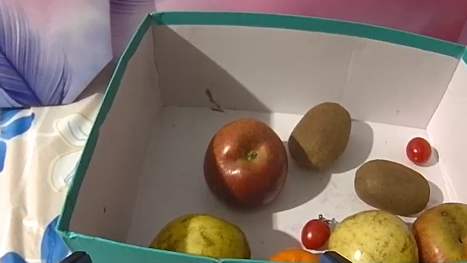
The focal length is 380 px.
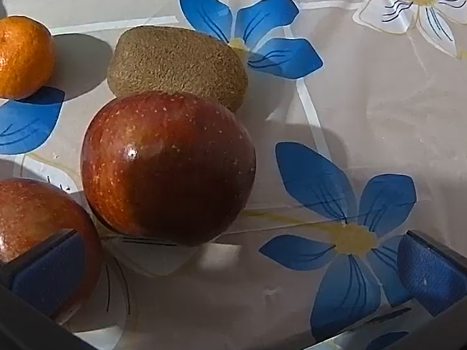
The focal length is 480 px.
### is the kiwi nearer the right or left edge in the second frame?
Left

